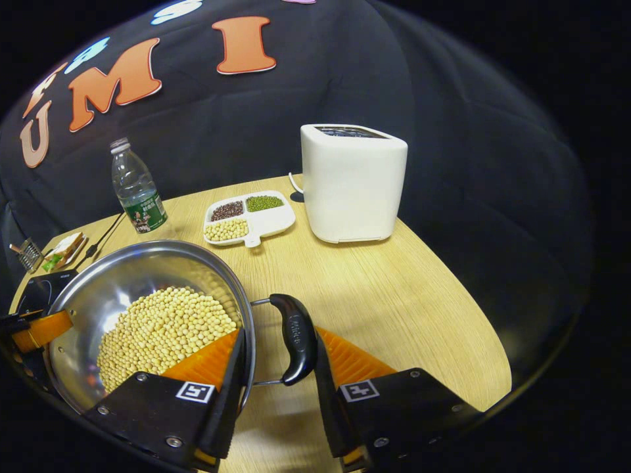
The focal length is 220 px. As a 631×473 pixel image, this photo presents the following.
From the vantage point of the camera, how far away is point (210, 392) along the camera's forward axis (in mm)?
54

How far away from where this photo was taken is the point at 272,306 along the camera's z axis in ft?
0.664

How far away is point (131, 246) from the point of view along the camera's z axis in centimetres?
16.9

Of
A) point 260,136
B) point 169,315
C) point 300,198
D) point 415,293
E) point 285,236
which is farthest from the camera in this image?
point 260,136

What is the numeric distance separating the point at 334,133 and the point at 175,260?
0.969 ft

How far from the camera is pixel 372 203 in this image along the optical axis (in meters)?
0.245

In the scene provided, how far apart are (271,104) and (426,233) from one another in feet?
2.281

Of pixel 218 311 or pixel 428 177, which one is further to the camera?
pixel 428 177

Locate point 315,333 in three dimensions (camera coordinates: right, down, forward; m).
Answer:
(0.002, 0.073, 0.126)

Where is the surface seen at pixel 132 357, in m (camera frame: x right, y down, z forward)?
(-0.171, 0.138, 0.110)

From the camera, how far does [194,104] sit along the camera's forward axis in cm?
36.8

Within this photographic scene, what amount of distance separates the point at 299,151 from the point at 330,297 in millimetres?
494

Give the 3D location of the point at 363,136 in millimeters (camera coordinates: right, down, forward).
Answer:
(79, -167, 275)

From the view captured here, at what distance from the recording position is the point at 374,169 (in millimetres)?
219

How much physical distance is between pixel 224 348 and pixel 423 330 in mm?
184

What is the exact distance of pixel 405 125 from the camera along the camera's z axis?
0.551 metres

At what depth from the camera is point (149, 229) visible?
23.1 cm

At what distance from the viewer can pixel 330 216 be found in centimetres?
25.4

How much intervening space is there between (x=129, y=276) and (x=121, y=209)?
1.643 ft

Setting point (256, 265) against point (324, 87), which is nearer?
point (256, 265)

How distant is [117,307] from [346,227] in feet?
1.022

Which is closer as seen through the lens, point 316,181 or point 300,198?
point 316,181

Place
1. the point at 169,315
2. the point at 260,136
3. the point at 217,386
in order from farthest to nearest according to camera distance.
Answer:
the point at 260,136 > the point at 169,315 > the point at 217,386
